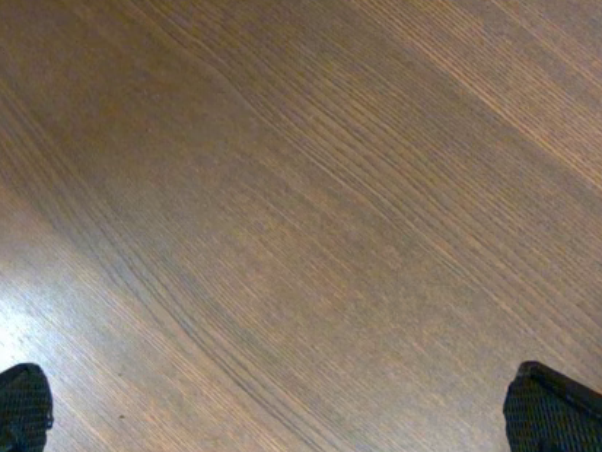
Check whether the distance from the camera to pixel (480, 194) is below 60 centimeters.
yes
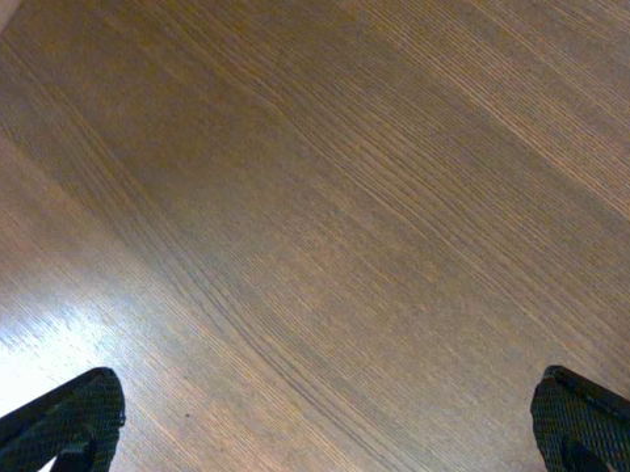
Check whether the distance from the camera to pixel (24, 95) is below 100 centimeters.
yes
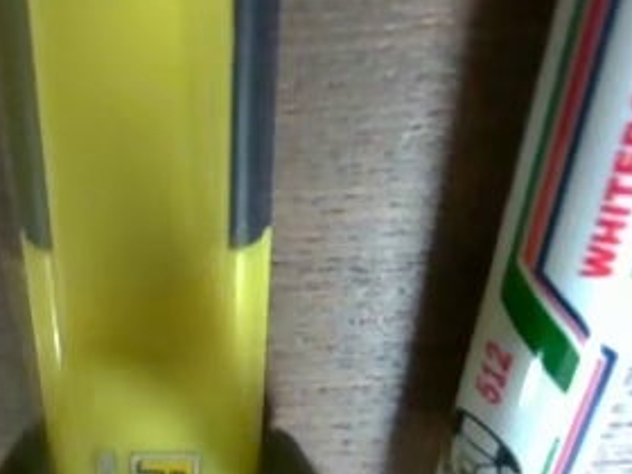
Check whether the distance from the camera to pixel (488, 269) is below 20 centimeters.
yes
